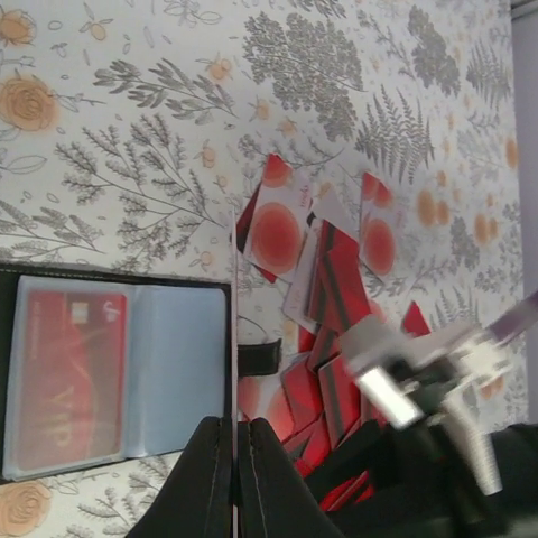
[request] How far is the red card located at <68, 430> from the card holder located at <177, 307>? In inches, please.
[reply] The vector from the red card located at <68, 430> to the card holder located at <177, 307> has a length of 4in.
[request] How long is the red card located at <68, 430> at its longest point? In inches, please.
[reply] The real-world length of the red card located at <68, 430> comes to approximately 3in.
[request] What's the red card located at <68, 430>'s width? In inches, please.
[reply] The red card located at <68, 430> has a width of 2in.
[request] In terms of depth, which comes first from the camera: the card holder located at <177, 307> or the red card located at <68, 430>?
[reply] For the card holder located at <177, 307> versus the red card located at <68, 430>, closer to the camera is the red card.
